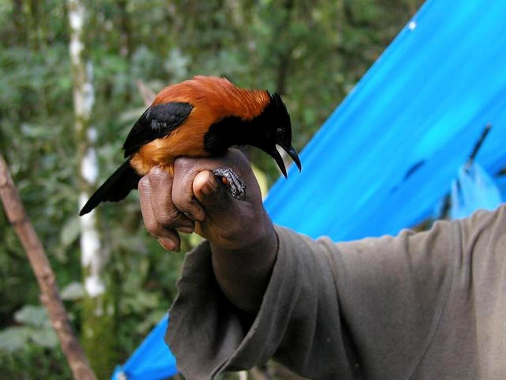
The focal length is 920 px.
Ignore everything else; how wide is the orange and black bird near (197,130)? approximately 0.079 m
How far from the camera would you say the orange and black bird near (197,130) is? approximately 0.650 m
